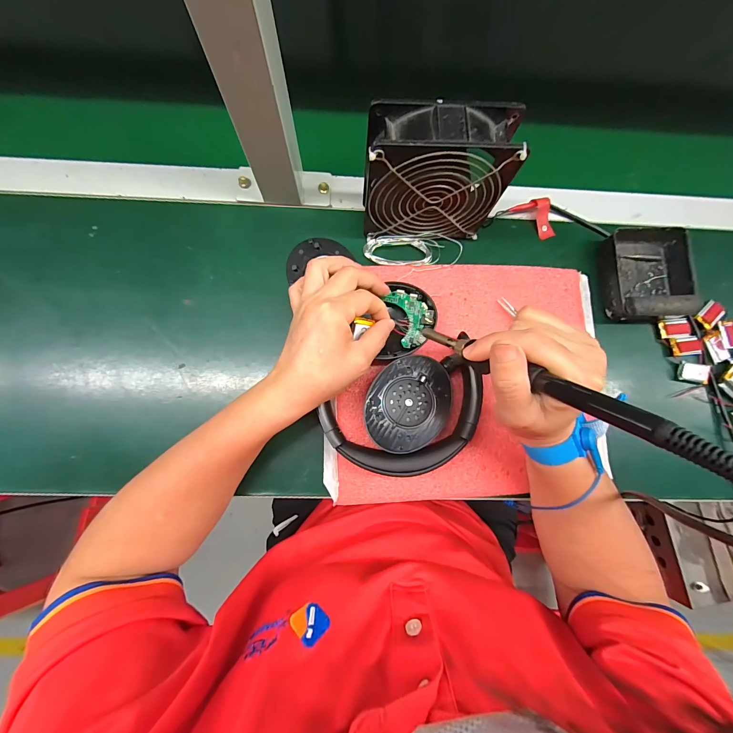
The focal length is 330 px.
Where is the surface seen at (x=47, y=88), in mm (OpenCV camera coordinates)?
(-816, -711, 836)

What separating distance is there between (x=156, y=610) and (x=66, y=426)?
0.195 meters

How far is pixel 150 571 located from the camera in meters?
0.251

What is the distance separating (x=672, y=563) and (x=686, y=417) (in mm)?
293

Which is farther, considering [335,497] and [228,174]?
[228,174]

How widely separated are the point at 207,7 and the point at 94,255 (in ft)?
0.840

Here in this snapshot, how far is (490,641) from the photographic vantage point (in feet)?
0.751

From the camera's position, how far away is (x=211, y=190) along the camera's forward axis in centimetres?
35.1

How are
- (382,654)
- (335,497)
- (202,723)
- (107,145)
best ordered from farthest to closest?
1. (107,145)
2. (335,497)
3. (382,654)
4. (202,723)

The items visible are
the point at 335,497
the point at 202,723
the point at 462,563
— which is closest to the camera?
the point at 202,723

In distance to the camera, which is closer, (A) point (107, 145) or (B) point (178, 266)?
(B) point (178, 266)

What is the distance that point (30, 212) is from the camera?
336mm

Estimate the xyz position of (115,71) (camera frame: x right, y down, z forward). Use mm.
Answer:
(-708, -831, 921)

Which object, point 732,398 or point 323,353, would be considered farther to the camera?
point 732,398

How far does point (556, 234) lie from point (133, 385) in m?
0.470

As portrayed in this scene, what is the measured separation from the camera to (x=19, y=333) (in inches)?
12.46

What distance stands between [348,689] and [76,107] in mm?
1403

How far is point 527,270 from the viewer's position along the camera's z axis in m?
0.346

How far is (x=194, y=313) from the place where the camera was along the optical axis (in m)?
0.331

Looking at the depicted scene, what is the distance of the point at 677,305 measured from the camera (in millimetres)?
320

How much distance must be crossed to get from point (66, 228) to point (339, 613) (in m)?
0.443

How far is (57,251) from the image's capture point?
13.05 inches

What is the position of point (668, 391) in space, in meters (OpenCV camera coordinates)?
(0.326, 0.027, 0.352)
